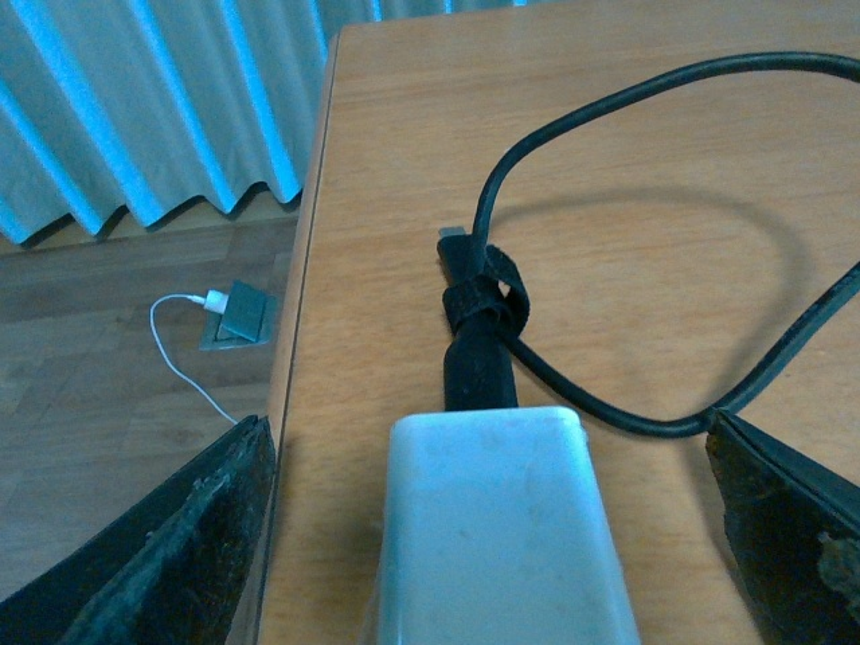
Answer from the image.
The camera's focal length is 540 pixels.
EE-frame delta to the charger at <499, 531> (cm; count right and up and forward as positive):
(+0.2, -0.1, -2.0)
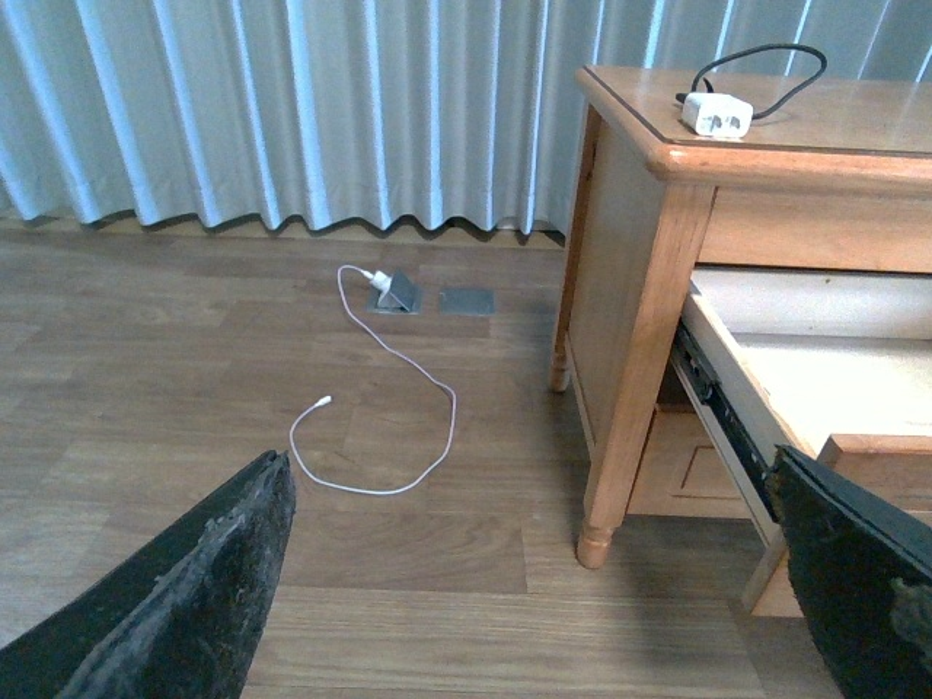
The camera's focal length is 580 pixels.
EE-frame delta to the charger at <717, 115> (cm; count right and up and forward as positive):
(+17.4, +1.2, +37.2)
